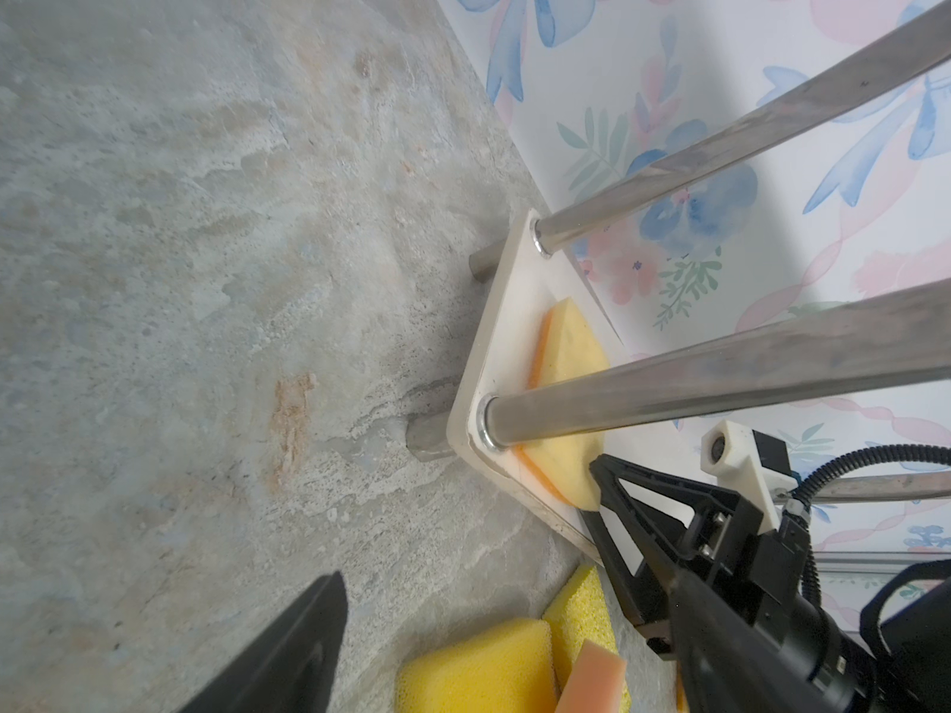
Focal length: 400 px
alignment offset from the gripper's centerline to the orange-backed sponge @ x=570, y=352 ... right by 4.4 cm, down by 2.1 cm
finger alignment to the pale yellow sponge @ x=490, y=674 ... left by 0.8 cm, down by 16.3 cm
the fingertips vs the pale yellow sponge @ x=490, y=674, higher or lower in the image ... higher
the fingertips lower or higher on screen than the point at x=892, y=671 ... higher
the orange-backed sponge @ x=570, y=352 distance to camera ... 25.8 cm
